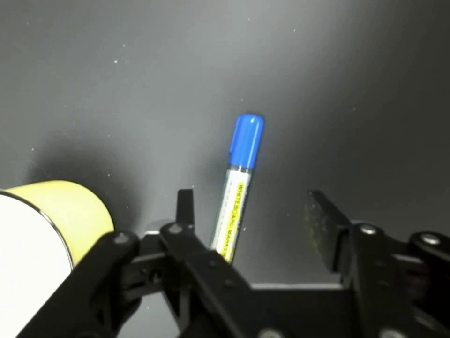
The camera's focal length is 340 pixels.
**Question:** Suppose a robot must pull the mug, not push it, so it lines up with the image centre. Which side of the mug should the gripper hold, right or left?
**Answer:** right

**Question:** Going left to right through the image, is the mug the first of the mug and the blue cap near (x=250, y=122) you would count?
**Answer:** yes

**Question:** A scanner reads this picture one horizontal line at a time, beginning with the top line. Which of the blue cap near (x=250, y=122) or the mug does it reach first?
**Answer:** the blue cap

